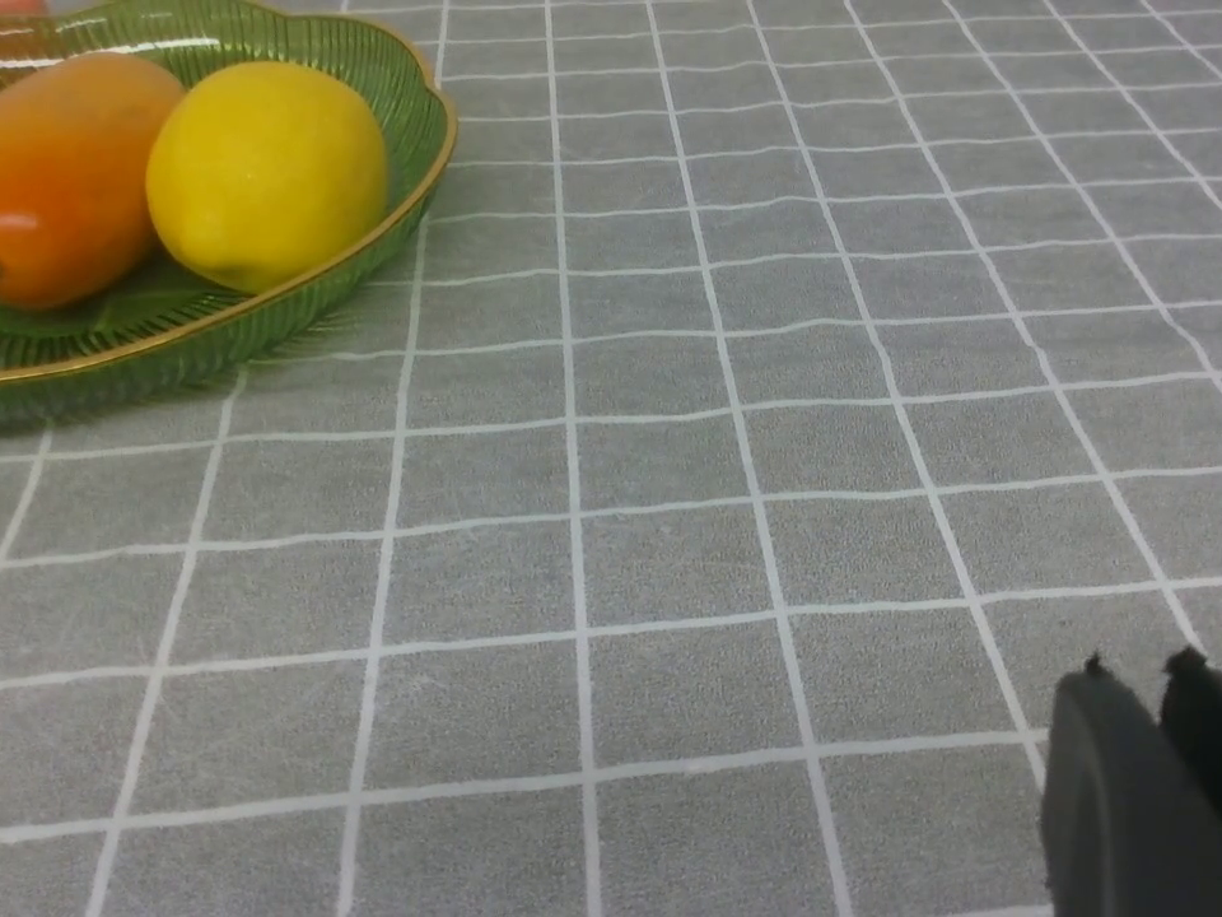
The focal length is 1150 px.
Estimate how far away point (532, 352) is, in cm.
35.4
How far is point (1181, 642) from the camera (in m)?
0.27
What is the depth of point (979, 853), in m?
0.23
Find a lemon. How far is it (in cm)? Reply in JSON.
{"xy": [267, 173], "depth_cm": 33.8}
